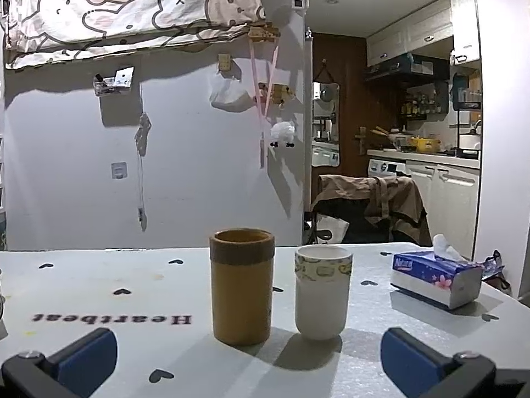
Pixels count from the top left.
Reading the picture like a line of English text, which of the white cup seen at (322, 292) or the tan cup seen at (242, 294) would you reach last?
the white cup
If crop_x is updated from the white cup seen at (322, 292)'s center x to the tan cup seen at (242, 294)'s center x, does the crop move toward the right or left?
left
